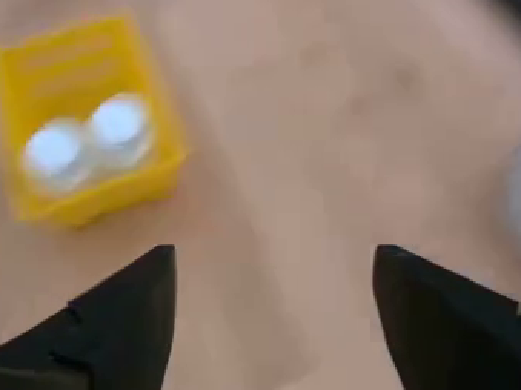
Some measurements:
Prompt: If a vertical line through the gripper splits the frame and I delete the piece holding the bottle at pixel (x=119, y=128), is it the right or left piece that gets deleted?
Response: Left

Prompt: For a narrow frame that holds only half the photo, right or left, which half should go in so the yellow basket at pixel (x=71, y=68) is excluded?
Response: Right

